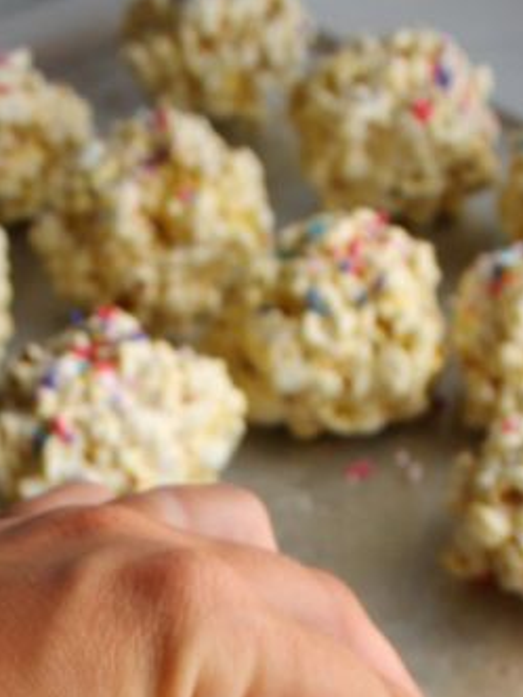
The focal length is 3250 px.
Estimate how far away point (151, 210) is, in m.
0.90
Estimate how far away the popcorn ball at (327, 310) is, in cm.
85.6
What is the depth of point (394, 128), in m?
0.94
